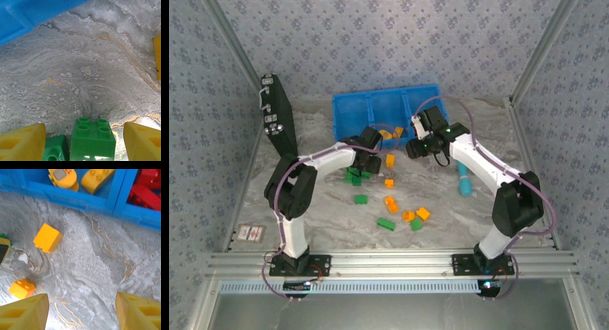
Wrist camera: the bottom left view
Looking at this frame, how far are the fingertips from the orange-yellow cube @ (48, 238)? -> roughly 0.150m
How much further along its pointing direction must the tool tip go to reach the level of the bin @ (73, 201)? -> roughly 0.148m
Side offset from my fingertips to the bin @ (73, 201)? -> 0.011m left
Is the smaller orange brick @ (22, 289) sitting left or right of the fingertips? -> left
